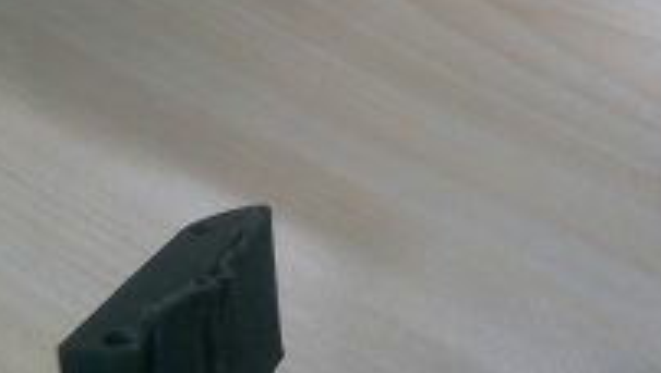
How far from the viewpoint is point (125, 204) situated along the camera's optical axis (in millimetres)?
160

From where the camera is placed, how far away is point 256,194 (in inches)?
6.12

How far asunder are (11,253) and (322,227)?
63mm

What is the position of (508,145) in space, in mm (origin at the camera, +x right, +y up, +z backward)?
(39, 9, -151)

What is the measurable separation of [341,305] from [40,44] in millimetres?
105

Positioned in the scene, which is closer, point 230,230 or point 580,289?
point 230,230

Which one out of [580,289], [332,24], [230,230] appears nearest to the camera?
[230,230]

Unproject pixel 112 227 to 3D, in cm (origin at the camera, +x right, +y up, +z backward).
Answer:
(-4.4, -0.8, -15.7)

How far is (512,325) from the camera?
13.1cm

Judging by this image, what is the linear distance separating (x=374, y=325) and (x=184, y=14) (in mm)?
96

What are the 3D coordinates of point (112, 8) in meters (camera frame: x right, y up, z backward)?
(-0.053, 0.045, -0.192)

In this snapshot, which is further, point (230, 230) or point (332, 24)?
point (332, 24)

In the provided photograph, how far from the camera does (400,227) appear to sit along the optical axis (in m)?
0.146

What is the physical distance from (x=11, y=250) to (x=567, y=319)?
113 mm

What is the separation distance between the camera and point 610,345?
12.5 centimetres

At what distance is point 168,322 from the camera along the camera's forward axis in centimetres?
7.1

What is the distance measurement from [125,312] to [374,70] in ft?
0.355

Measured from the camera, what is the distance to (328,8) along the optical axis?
0.594 ft

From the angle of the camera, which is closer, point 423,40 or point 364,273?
point 364,273

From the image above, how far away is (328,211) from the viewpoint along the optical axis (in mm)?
150

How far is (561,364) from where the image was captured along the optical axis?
125 millimetres

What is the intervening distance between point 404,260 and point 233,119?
0.053 metres

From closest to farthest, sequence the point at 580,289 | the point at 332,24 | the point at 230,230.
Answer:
the point at 230,230 < the point at 580,289 < the point at 332,24
